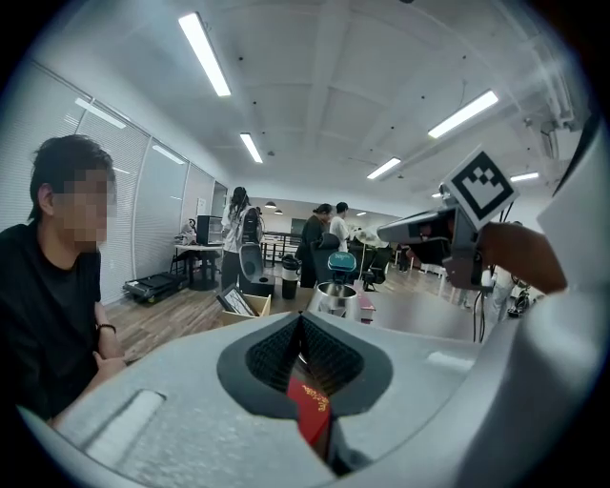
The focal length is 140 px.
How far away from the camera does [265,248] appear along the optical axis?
4109 millimetres

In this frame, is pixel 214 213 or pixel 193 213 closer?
pixel 193 213

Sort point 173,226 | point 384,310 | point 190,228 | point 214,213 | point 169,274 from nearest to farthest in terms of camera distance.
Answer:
point 384,310 → point 169,274 → point 173,226 → point 190,228 → point 214,213

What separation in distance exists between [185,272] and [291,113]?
4.083 metres

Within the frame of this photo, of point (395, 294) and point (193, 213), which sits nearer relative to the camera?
point (395, 294)

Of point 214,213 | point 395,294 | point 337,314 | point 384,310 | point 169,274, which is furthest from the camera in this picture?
point 214,213

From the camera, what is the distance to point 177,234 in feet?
7.620

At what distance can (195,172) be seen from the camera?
2601mm

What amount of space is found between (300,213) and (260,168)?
2.042m

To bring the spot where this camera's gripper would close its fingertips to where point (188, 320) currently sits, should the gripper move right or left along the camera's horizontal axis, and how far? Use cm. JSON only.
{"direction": "left", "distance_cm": 130.4}

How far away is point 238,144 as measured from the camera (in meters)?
3.376

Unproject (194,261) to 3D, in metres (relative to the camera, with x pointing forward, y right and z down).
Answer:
(2.337, -1.997, 0.368)

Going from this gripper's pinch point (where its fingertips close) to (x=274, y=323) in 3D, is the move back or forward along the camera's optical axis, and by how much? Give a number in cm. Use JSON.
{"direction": "back", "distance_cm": 2.2}

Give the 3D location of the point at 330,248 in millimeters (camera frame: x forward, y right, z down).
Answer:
(1540, 312, 67)

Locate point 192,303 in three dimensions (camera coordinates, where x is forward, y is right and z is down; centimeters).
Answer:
(163.2, -151.8, 85.6)

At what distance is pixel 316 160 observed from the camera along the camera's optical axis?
434.6 cm

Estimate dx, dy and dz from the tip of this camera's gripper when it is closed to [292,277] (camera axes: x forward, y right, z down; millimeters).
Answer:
(549, -51, 114)

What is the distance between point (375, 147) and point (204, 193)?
4.664 metres

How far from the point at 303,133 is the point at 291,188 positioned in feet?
5.514

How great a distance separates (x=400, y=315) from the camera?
1.812 ft

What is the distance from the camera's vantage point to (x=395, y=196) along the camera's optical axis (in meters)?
4.675

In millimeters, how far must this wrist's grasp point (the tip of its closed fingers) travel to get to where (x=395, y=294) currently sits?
979

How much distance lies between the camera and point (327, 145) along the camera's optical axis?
3.689 metres

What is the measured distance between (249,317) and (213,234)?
2173 mm

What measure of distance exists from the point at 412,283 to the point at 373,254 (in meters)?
2.933

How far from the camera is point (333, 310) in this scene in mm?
263

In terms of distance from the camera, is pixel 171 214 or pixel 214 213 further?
pixel 214 213
